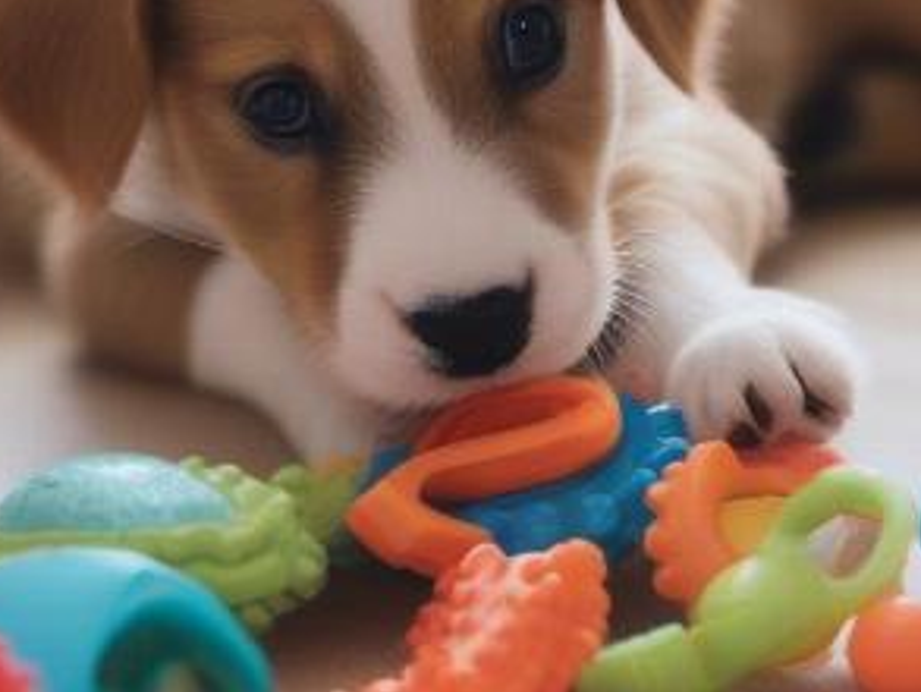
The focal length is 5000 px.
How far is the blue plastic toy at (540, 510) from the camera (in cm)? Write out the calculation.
Edges: (458, 520), (678, 411)
True size ≈ 4.6 cm
Size in pixels = sqrt((678 - 458)^2 + (520 - 411)^2) = 246 px
Distance = focal length * true size / size in pixels = 5000 * 4.6 / 246 = 93.5 cm
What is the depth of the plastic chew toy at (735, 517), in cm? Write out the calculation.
Edges: (660, 598), (816, 442)
True size ≈ 4.0 cm
Size in pixels = sqrt((816 - 660)^2 + (598 - 442)^2) = 221 px
Distance = focal length * true size / size in pixels = 5000 * 4.0 / 221 = 90.5 cm
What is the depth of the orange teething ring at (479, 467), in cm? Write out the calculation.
Edges: (364, 549), (602, 380)
True size ≈ 5.4 cm
Size in pixels = sqrt((602 - 364)^2 + (549 - 380)^2) = 292 px
Distance = focal length * true size / size in pixels = 5000 * 5.4 / 292 = 92.5 cm
